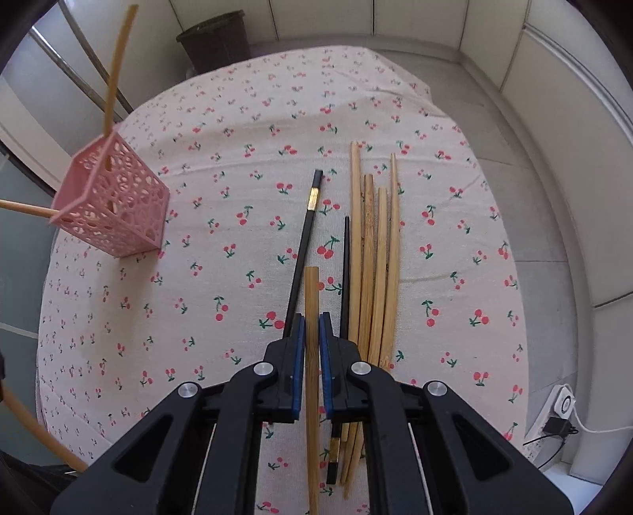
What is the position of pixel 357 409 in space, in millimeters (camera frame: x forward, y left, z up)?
(63, -14, -44)

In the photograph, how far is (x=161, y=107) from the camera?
0.292m

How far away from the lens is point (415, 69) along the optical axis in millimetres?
679

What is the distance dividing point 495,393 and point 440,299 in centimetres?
9.0

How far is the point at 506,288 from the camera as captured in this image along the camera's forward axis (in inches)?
5.88

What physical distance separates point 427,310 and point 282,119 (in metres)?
0.223

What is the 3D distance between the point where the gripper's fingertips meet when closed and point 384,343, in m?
0.052

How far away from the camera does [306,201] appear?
193mm

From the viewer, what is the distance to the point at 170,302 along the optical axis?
17.7 centimetres

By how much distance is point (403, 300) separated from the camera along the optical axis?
6.25 inches

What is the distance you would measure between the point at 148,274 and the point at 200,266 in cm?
6.1

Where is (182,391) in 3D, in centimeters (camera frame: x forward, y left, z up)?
(6.1, 4.1, -4.1)

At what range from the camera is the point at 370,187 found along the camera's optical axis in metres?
0.186

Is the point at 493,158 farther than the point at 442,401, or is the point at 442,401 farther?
the point at 493,158

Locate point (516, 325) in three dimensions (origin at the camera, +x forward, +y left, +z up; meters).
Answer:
(0.138, -0.161, -0.050)

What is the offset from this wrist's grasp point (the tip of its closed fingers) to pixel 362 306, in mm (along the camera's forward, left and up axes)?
(28, -32, 8)

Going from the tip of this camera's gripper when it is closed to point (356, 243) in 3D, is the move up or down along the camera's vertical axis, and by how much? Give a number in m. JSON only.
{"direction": "up", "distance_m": 0.050}

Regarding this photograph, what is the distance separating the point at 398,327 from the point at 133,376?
0.745 ft

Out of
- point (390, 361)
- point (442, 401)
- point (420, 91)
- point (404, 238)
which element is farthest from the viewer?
point (420, 91)

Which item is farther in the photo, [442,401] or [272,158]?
[272,158]

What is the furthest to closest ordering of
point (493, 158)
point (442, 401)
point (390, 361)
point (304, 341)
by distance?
point (493, 158) → point (390, 361) → point (304, 341) → point (442, 401)

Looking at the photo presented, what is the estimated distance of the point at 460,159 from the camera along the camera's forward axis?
19.6 centimetres

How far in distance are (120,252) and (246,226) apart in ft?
0.466

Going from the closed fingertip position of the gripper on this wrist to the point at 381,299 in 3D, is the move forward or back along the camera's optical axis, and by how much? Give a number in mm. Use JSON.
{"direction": "forward", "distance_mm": 27}

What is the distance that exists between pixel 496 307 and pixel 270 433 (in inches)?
7.48

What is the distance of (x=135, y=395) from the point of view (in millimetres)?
151

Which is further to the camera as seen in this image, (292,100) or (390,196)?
(292,100)
